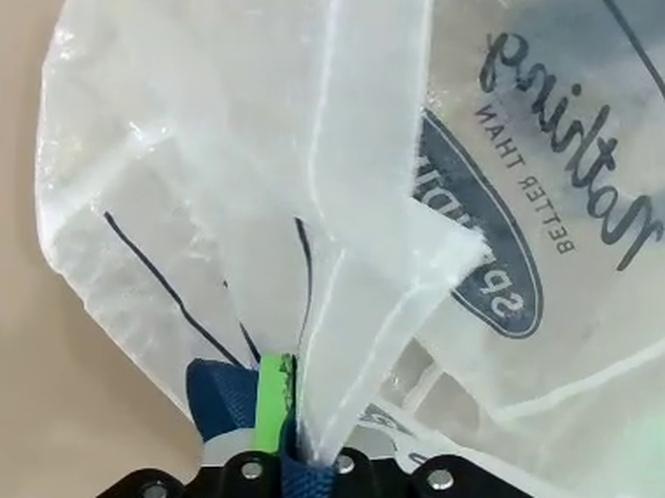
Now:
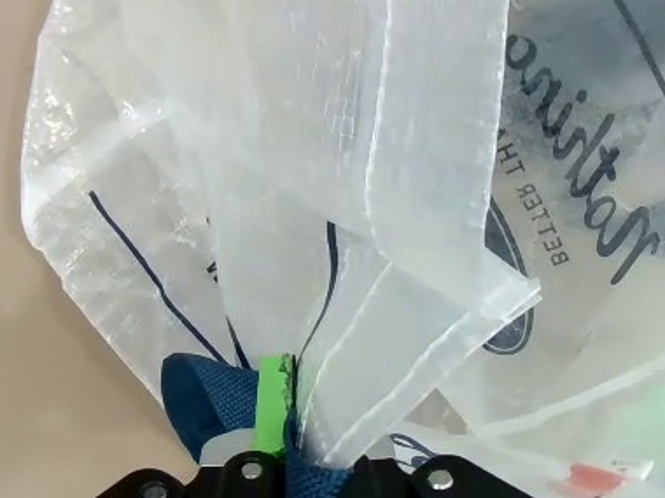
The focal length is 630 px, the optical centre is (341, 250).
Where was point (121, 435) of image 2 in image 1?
[139, 445]
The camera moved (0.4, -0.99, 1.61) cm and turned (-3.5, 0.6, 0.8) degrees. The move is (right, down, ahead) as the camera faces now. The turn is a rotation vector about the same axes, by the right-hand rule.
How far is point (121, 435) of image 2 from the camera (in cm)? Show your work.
In image 1: (139, 445)
Lens distortion: too large to triangulate
Estimated depth ≈ 30.8 cm
